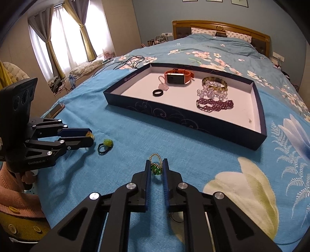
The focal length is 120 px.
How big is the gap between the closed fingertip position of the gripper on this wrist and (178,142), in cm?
4.5

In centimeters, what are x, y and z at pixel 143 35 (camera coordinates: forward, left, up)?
(207.4, 28.4, 232.0)

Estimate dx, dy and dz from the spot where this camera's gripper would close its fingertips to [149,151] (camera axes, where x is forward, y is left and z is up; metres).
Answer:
(0.021, 0.008, 0.014)

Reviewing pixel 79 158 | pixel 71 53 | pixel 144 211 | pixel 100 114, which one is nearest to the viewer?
pixel 144 211

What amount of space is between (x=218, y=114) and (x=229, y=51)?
1.254m

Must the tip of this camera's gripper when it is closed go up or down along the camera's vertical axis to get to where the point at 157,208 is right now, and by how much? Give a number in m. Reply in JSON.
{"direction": "down", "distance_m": 0.038}

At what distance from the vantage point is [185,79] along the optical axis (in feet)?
0.781

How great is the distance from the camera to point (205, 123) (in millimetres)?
141

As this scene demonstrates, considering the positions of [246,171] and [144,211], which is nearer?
[144,211]

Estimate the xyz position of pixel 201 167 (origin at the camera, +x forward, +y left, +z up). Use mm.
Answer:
(124, -52, -38)

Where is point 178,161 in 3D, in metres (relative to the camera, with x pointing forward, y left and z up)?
(0.135, -0.027, -0.032)

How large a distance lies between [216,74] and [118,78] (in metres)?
0.276

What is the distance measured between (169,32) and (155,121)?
2577 mm

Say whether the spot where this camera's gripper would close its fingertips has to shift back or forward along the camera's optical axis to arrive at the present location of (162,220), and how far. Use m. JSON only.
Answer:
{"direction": "back", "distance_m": 0.036}

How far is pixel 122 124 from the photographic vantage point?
193 millimetres

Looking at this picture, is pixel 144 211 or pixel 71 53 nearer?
pixel 144 211

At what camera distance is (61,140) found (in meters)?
0.125

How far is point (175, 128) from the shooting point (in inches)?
6.66

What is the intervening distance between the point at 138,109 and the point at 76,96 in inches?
10.65

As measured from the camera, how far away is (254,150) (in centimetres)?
12.0

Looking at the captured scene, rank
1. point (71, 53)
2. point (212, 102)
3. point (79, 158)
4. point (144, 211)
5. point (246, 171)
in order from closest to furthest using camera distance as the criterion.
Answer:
point (144, 211), point (246, 171), point (79, 158), point (212, 102), point (71, 53)

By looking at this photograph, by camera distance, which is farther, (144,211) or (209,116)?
(209,116)

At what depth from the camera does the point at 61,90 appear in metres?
1.386

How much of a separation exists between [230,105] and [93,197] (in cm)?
23.1

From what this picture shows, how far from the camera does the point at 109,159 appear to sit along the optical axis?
0.151 m

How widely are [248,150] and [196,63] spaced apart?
48.3 centimetres

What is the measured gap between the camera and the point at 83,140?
149mm
